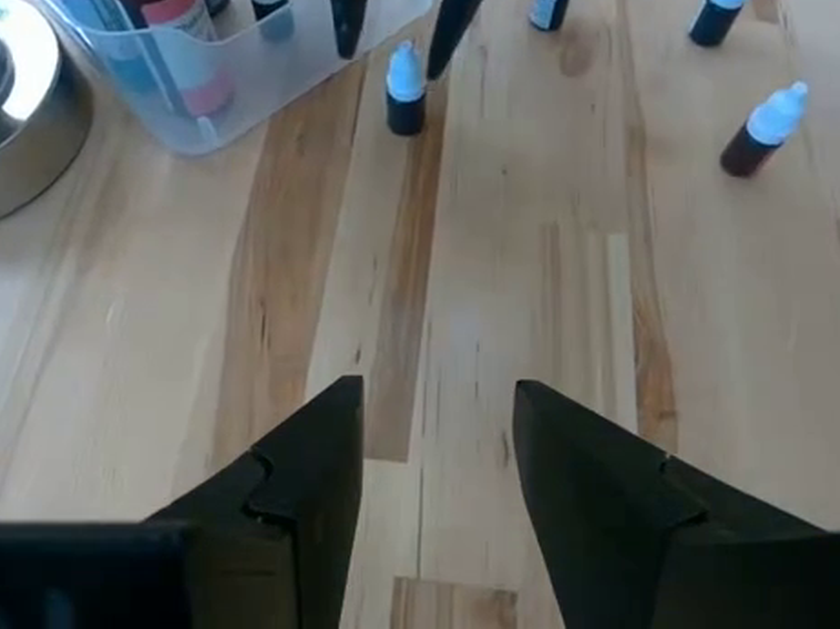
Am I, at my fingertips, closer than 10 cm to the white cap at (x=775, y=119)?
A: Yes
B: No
B: No
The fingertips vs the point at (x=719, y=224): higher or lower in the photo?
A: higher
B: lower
B: lower
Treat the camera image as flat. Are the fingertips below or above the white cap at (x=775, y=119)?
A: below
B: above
A: below
